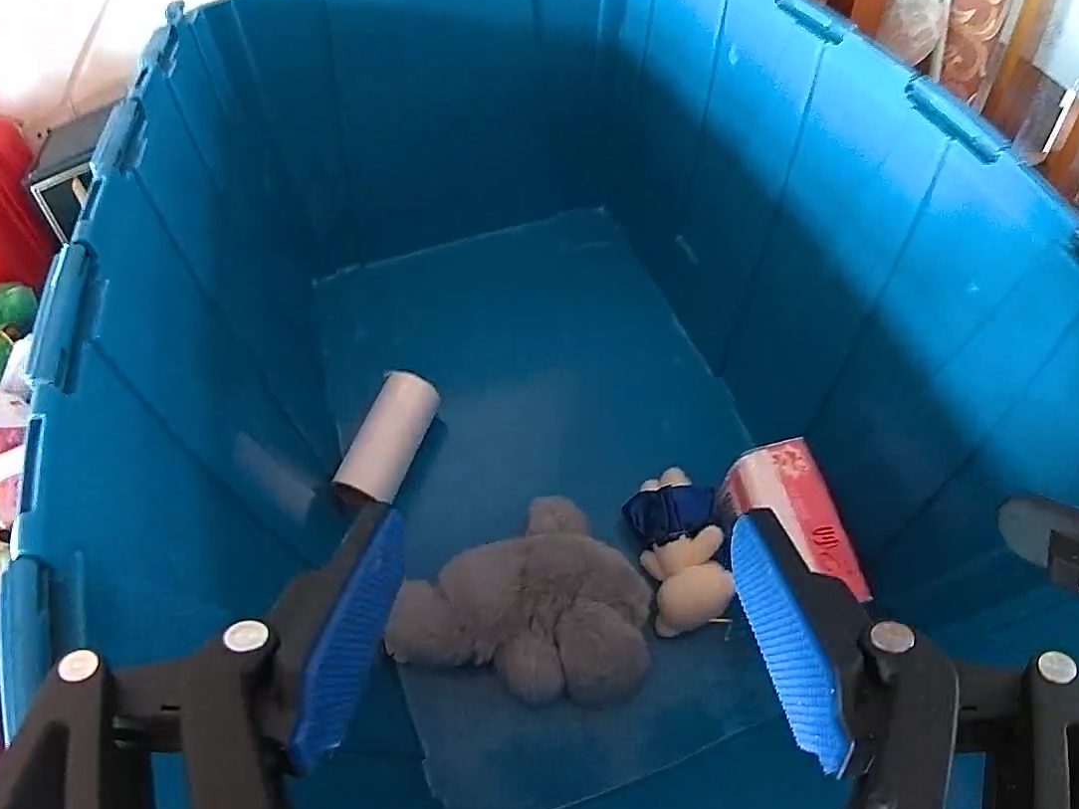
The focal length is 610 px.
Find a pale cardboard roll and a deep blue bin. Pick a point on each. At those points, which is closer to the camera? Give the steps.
Pale cardboard roll: at (387, 447), depth ≈ 40.9 cm
Deep blue bin: at (467, 84), depth ≈ 47.6 cm
Comparison: 40.9 < 47.6
Closer to the camera: pale cardboard roll
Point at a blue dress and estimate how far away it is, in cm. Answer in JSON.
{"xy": [670, 512], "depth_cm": 38.7}
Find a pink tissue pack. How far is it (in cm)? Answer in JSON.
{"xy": [805, 511], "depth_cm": 33.1}
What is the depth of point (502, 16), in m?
0.443
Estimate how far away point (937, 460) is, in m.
0.291
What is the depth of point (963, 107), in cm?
23.2
